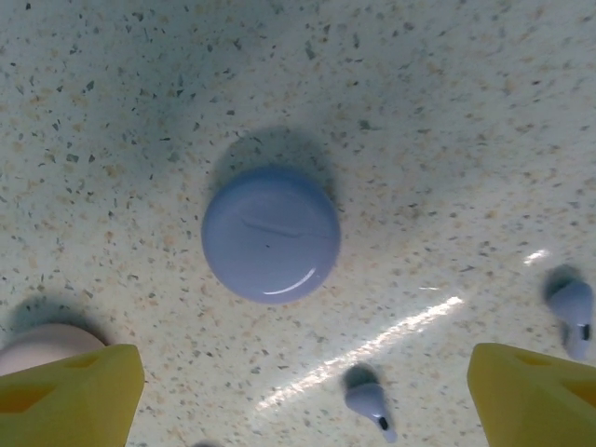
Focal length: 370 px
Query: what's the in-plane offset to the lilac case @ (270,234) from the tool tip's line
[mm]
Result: left 11 mm / up 16 mm
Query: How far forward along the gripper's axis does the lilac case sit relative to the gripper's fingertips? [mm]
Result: 40 mm
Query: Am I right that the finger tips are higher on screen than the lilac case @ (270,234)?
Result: no
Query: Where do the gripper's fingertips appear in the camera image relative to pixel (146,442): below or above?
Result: above
